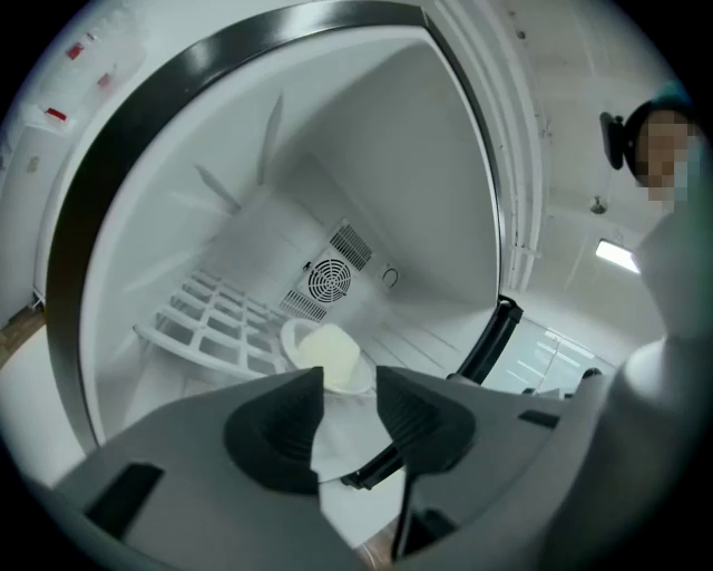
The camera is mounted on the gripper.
- Report the depth value at the point at (322, 293).
A. 11.4 inches
B. 5.3 inches
- A
- What is the depth value of the round fan at (331, 277)?
A. 7.7 inches
B. 11.3 inches
C. 16.5 inches
- B
- i need the depth for the point at (401, 233)
A. 5.8 inches
B. 36.3 inches
C. 19.7 inches
D. 10.6 inches
- D
